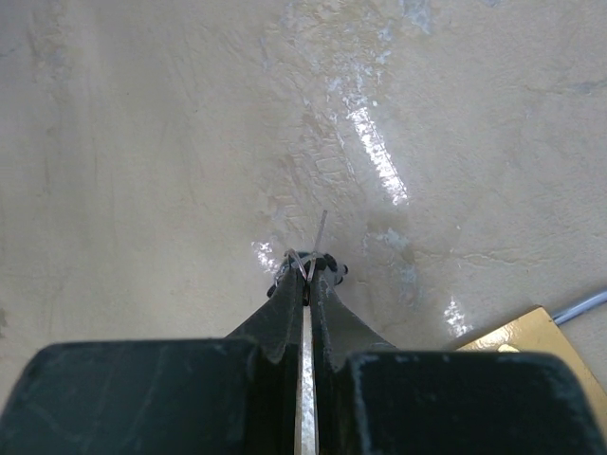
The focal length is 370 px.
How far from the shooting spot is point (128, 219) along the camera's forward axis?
247mm

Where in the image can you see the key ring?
(309,260)

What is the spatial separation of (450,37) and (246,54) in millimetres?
123

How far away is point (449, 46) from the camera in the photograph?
0.203 meters

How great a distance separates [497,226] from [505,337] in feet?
0.180

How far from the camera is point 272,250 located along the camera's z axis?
0.217 meters

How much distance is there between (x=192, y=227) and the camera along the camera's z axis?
233mm

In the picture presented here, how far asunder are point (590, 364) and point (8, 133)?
40.7 cm

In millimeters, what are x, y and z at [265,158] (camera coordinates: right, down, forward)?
(-28, -45, 225)

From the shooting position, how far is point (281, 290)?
11.8 centimetres

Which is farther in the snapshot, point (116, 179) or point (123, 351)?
point (116, 179)

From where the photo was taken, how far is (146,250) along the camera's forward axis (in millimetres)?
240

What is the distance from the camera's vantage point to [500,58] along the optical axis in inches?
7.70

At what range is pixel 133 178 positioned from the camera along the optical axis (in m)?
0.250

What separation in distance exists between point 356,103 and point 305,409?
165 millimetres

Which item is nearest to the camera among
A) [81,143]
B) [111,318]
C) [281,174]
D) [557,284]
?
[557,284]

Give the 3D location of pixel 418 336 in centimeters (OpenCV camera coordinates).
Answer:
(5.5, 5.3, 19.0)

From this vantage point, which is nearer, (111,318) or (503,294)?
(503,294)
